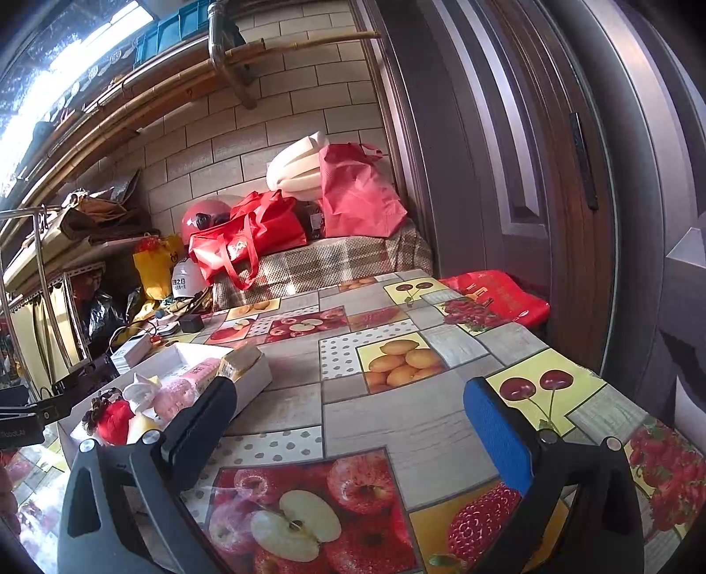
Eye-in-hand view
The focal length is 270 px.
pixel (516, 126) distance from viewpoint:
49.1 cm
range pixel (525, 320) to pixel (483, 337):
32.3 cm
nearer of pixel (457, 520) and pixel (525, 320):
Pixel (457, 520)
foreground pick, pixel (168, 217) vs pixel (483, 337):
Pixel (483, 337)
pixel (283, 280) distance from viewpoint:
87.1 cm
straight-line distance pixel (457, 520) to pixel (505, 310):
60.7 cm
